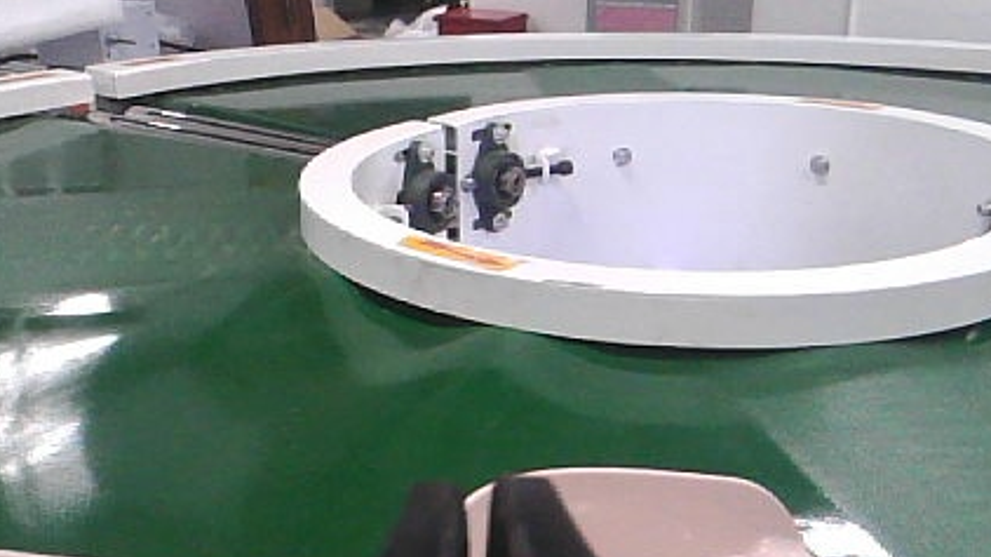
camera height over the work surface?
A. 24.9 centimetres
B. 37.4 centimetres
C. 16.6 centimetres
A

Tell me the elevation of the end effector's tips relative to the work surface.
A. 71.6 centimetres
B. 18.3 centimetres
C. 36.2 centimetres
B

